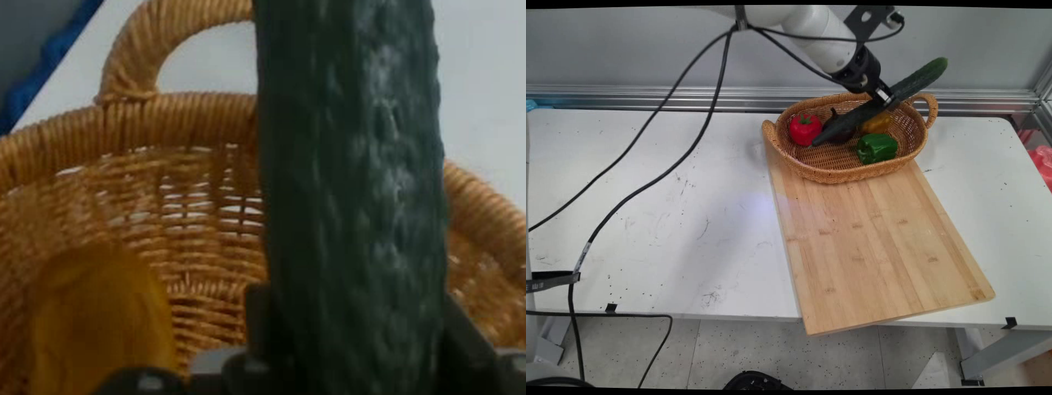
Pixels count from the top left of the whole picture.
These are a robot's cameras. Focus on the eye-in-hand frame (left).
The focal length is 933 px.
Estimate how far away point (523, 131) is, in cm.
41.3
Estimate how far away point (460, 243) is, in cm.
31.4
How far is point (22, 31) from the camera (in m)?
0.787
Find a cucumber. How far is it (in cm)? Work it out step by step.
Position in the image: (343, 139)
Endpoints: (261, 137), (438, 124)
Span in the image = √((438 - 261)² + (137 - 124)²) = 177 px
Actual span ≈ 2.7 cm
Distance = focal length · actual span / span in the image = 933 · 2.7 / 177 = 14.2 cm
